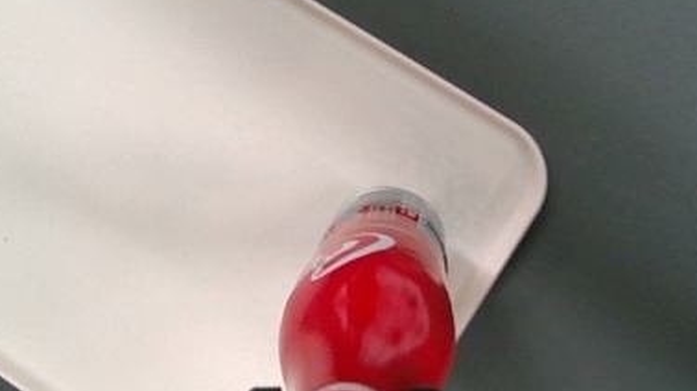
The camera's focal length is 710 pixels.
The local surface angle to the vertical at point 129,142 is 90°.
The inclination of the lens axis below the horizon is 84°.
